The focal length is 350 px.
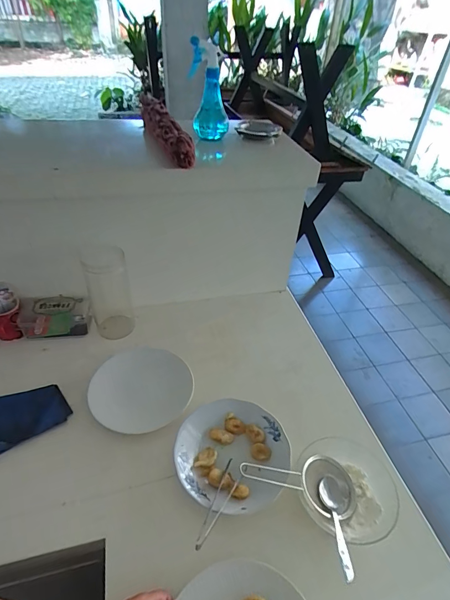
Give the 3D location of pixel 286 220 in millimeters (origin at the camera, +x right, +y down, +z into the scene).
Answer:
(152, -194, 854)

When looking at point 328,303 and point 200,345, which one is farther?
point 328,303

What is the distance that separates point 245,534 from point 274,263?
62.1cm

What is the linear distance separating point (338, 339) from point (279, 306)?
42.35 inches

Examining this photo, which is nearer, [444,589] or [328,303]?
[444,589]

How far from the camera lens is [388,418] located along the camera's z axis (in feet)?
4.976

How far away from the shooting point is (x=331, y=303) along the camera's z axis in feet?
7.133

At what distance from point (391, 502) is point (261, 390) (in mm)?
300

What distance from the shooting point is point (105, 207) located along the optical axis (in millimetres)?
704

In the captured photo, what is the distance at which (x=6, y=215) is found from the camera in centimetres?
66.8

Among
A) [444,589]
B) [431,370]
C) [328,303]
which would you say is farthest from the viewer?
[328,303]

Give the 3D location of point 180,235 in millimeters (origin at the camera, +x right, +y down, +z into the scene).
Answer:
(-106, -153, 829)

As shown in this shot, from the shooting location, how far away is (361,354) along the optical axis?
1.806 m

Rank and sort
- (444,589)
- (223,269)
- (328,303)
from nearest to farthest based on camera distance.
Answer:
(444,589) → (223,269) → (328,303)

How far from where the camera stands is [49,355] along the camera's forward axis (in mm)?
772

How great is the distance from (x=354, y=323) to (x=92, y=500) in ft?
5.819

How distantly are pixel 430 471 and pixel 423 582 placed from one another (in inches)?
42.09

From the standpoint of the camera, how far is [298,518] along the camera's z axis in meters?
0.520

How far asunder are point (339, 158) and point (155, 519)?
1.764m

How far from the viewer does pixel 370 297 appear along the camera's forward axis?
222.9 centimetres

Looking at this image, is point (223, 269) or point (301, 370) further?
point (223, 269)

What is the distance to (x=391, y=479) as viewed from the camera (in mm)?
578

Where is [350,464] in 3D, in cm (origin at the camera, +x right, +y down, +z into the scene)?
(22.0, 28.8, 60.7)
